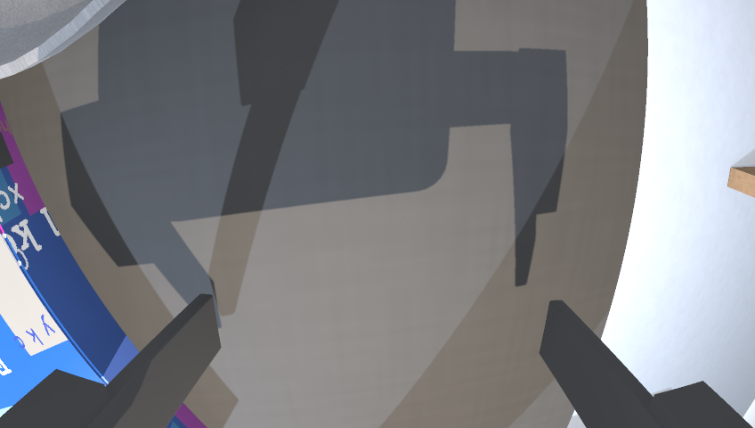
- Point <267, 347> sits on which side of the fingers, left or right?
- left
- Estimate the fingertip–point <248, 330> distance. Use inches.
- about 1.8in
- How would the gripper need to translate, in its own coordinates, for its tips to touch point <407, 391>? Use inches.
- right 0.4in; down 1.7in; forward 0.9in
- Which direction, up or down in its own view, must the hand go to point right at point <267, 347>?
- down
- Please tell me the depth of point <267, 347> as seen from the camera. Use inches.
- about 5.0in
